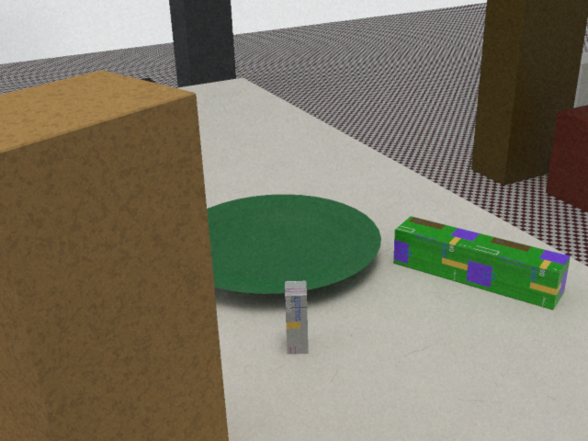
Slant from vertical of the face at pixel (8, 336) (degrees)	0
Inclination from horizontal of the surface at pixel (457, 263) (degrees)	90
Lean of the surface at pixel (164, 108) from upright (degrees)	1
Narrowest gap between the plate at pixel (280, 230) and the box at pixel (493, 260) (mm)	13
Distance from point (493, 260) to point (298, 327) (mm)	189
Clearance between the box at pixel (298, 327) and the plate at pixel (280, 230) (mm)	38
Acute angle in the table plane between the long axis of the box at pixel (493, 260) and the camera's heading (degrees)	55
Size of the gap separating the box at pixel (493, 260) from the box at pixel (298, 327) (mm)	143
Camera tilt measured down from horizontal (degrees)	26
